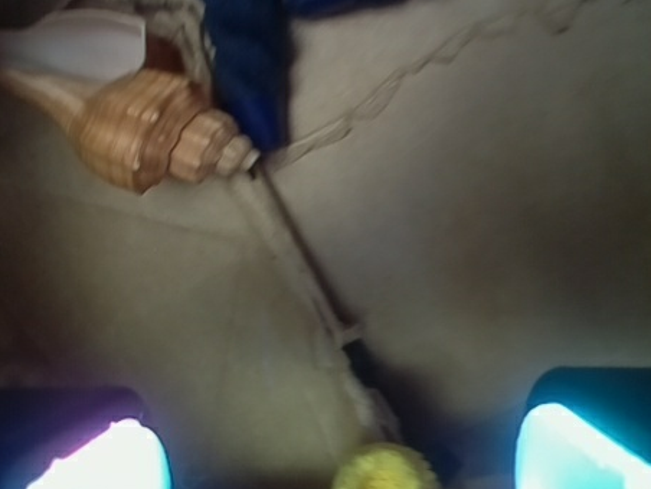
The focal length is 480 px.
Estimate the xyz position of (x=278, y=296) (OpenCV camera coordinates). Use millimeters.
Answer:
(-14, 15, 142)

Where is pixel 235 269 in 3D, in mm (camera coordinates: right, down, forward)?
(-27, 7, 143)

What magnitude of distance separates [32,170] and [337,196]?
0.319 ft

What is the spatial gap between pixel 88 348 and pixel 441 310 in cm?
11.6

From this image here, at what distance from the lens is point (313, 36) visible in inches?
4.93

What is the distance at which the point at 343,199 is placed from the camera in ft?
0.440

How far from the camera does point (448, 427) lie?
14.2cm

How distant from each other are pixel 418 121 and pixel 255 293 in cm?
6.8

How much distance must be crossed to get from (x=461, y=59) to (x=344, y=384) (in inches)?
3.81

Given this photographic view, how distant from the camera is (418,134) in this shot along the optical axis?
0.128 meters

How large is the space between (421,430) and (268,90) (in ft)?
0.352

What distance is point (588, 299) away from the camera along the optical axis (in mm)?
129

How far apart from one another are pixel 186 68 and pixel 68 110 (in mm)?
30

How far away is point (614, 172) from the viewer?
4.81 inches

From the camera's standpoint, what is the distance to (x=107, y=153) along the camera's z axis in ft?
0.341

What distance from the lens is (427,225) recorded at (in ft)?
0.433

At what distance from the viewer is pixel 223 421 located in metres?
0.153

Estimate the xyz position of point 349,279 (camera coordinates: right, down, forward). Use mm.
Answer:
(7, 10, 138)
